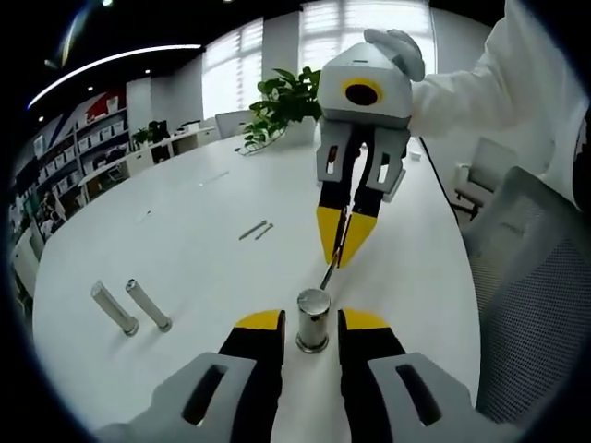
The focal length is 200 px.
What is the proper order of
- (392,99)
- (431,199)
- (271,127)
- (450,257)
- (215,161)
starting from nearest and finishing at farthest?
(392,99), (450,257), (431,199), (215,161), (271,127)

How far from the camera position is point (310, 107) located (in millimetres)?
669

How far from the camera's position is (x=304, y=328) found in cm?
11.5

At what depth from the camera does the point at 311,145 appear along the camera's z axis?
30.87 inches

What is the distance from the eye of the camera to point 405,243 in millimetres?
250

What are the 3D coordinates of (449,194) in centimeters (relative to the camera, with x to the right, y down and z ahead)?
(171.2, -37.4, 190.6)

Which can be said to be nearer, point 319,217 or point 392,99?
point 392,99

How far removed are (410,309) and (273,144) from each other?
830 millimetres

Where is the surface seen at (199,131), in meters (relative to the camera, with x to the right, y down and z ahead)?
(-1.663, -1.423, 2.386)

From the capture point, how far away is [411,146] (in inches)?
38.47

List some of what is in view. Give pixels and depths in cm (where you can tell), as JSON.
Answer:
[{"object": "short upright metal pin", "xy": [313, 317], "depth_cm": 10.3}, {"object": "thin cotter pin", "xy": [329, 275]}]

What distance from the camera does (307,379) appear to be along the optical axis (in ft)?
0.376

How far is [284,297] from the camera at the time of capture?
7.19 inches

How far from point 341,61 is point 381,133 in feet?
0.243

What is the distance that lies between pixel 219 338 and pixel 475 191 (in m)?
1.923

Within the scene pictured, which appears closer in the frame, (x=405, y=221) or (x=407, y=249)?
(x=407, y=249)

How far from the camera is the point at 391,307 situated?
168mm

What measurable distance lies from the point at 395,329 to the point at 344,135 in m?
0.182
